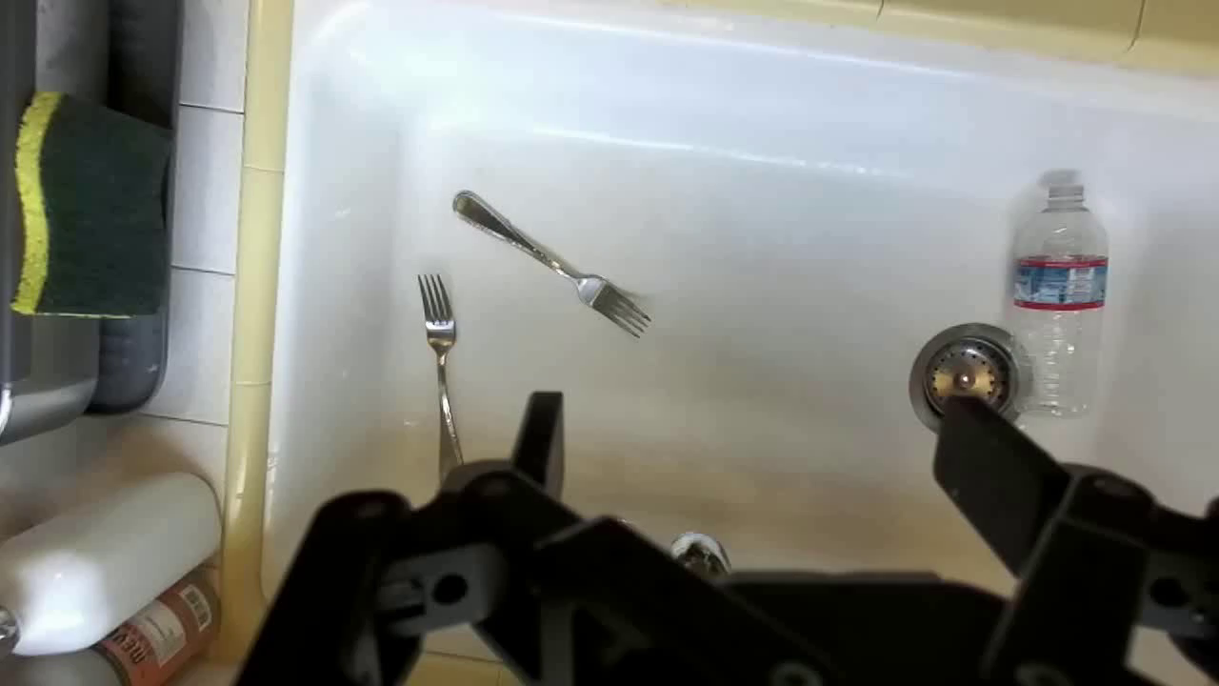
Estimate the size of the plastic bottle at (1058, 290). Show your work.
Actual size ≈ 20.2 cm
Endpoints: (1048, 413), (1068, 185)
Size in the image = sqrt((1068 - 1048)^2 + (413 - 185)^2) = 229 px
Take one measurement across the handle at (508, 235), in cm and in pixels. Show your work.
Actual size ≈ 11.1 cm
Endpoints: (455, 195), (551, 269)
Size in the image = sqrt((551 - 455)^2 + (269 - 195)^2) = 121 px
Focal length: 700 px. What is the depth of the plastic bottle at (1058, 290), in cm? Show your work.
Depth = focal length * actual size / size in the image = 700 * 20.2 / 229 = 61.7 cm
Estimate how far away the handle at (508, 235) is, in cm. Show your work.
Depth = focal length * actual size / size in the image = 700 * 11.1 / 121 = 64.2 cm
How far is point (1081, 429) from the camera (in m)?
0.641
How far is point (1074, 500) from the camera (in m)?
0.112
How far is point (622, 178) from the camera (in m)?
0.640
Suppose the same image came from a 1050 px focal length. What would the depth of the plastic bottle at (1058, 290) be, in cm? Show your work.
Depth = focal length * actual size / size in the image = 1050 * 20.2 / 229 = 92.6 cm
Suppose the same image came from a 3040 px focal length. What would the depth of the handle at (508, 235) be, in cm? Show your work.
Depth = focal length * actual size / size in the image = 3040 * 11.1 / 121 = 278.9 cm
